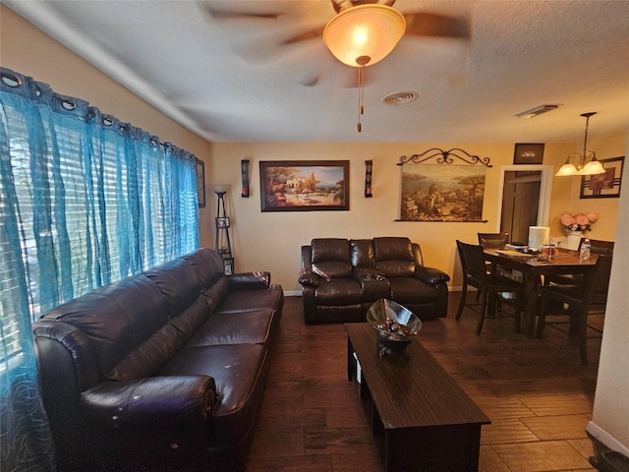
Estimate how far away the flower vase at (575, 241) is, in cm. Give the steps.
Opposite edges: (574, 231), (574, 250)
True span ≈ 28.6 cm
Span in the image = 250 - 231 = 19 px
Focal length ≈ 260 px
Depth = focal length · true span / span in the image = 260 · 28.6 / 19 = 391.4 cm
